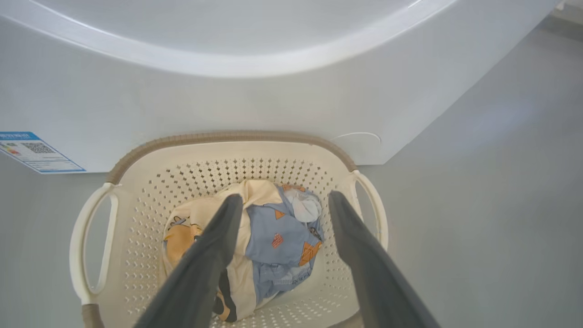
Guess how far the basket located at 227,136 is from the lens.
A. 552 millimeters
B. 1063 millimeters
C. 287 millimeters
C
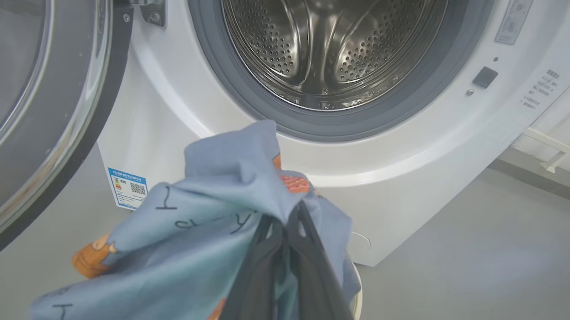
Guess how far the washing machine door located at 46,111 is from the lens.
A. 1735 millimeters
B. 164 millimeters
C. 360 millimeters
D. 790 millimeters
B
